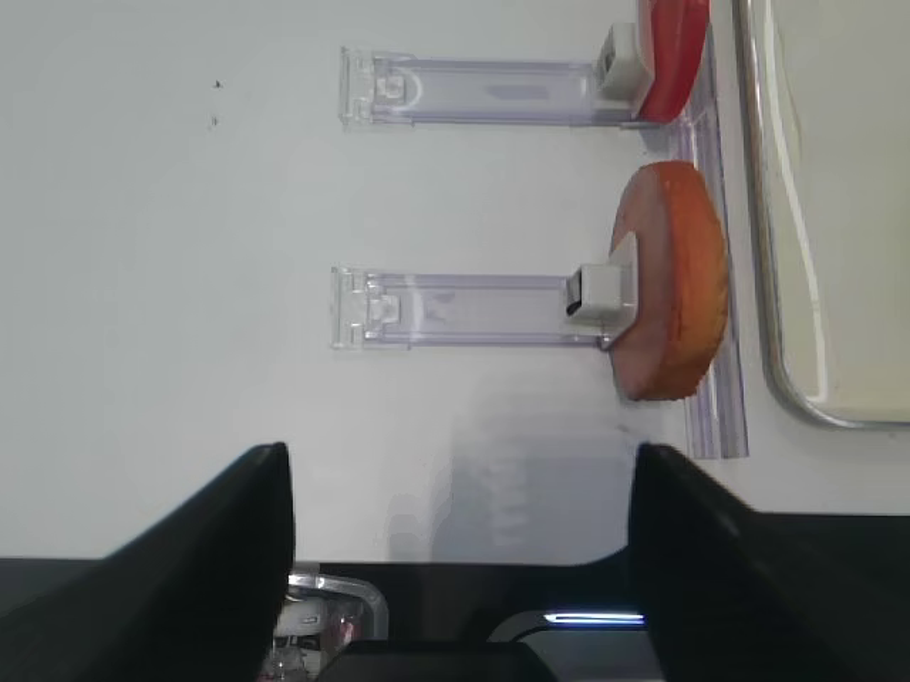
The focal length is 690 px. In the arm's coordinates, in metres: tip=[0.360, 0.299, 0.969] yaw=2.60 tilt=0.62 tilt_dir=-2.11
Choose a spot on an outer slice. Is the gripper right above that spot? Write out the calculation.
Outer slice: pixel (664, 354)
Spot straight below the gripper: (457, 478)
Offset right in the picture ~ 0.072 m
Offset up in the picture ~ 0.041 m
Picture right, in the arm's axes = (cos(yaw), sin(yaw)) = (cos(2.60), sin(2.60)) = (-0.857, 0.516)
Picture up, in the arm's axes = (-sin(yaw), cos(yaw)) = (-0.516, -0.857)
Move = offset right * picture right + offset up * picture up = 0.072 * (-0.857, 0.516) + 0.041 * (-0.516, -0.857) = (-0.083, 0.002) m
New position = tip + move = (0.360, 0.299) + (-0.083, 0.002) = (0.277, 0.301) m
Length of the move = sqrt((-0.083)**2 + 0.002**2) = 0.083 m
Lined up (within 0.02 m)? 0.083 >= 0.02, so no
